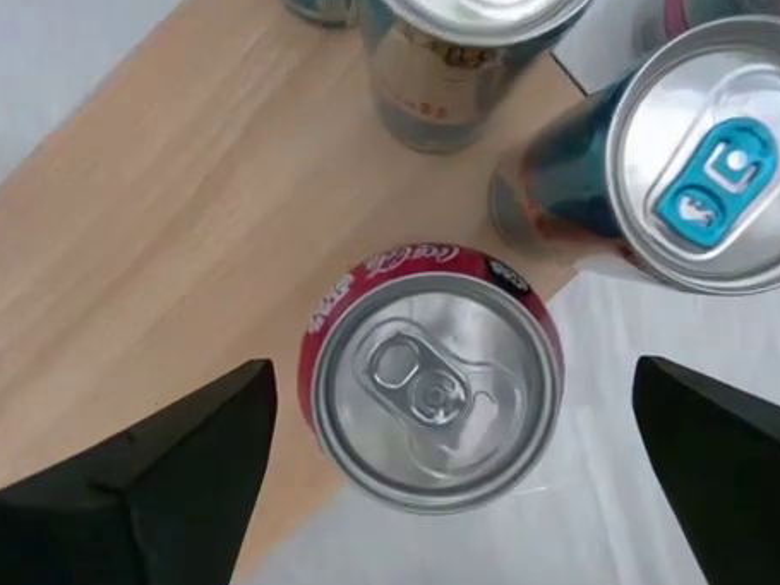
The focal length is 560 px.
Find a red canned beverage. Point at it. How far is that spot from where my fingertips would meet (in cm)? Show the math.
Where the fingertips would meet: pixel (458, 396), depth ≈ 10.9 cm
Red canned beverage: pixel (432, 364), depth ≈ 12.2 cm
Ahead = object depth - fingertip depth = 12.2 - 10.9 = 1.3 cm
Right of the fingertips ≈ -0.4 cm
Down from the fingertips ≈ -0.5 cm
Distance = √(ahead² + right² + down²) = √(1.3² + (-0.4)² + (-0.5)²) = 1.4 cm
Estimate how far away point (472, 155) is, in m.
0.235
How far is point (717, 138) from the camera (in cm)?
10.7
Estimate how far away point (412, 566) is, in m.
0.303
